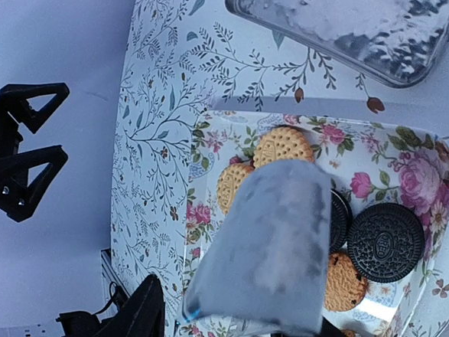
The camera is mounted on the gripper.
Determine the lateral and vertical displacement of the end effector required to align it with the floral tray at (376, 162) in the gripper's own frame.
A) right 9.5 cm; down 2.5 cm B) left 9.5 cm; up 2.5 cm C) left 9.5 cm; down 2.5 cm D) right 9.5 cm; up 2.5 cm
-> D) right 9.5 cm; up 2.5 cm
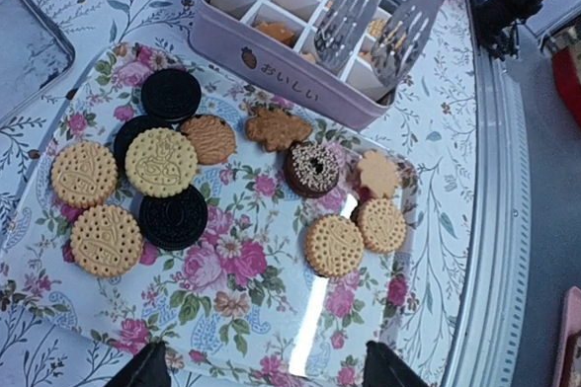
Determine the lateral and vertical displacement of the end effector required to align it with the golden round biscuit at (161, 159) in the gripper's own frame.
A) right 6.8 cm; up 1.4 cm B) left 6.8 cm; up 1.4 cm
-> B) left 6.8 cm; up 1.4 cm
